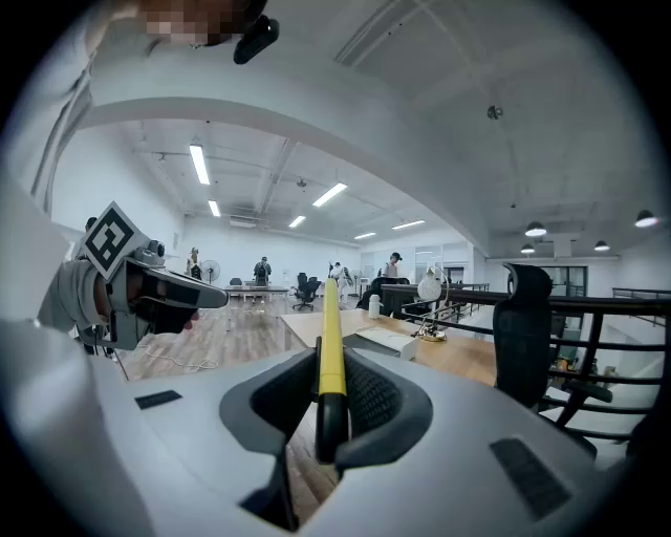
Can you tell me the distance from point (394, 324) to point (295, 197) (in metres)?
4.743

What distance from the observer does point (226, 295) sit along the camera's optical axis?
0.189m

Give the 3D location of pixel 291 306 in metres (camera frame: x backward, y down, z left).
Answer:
(-4.660, 1.097, 1.256)

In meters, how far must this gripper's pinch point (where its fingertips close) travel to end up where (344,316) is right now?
1.176

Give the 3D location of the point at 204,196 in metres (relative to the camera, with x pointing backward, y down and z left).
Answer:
(-3.777, -2.260, 3.907)

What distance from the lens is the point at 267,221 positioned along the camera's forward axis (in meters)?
5.607

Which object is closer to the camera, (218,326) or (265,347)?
(265,347)

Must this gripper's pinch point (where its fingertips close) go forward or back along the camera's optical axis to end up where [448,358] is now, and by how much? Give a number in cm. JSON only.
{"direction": "forward", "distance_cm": 42.1}

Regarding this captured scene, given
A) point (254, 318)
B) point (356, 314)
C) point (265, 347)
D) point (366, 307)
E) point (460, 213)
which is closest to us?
point (356, 314)

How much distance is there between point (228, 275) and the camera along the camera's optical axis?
16.834ft

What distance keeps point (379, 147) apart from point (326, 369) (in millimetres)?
1786

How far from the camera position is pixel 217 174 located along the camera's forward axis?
120.93 inches

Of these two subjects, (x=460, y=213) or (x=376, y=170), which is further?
(x=460, y=213)

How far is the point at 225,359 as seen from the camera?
1576 mm

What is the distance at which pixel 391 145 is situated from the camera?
4.510 ft

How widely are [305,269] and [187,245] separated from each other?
14.799 ft

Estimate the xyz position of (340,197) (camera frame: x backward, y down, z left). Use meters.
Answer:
(-4.516, -2.206, -0.208)

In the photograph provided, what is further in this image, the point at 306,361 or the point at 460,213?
the point at 460,213

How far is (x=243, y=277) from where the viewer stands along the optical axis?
5.363 m

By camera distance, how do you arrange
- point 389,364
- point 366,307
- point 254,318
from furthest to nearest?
point 254,318 > point 366,307 > point 389,364

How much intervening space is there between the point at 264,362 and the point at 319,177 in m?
4.299

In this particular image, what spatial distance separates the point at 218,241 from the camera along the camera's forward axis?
16.430 feet

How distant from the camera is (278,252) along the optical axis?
575.1 cm

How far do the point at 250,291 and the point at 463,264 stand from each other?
5.812 meters

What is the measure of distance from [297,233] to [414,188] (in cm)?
486.8

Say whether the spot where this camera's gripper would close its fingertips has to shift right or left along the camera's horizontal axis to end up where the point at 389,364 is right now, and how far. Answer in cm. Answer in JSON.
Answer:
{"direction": "right", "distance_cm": 3.8}

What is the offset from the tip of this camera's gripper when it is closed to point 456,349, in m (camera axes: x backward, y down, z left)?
(-0.483, 0.321, -0.589)
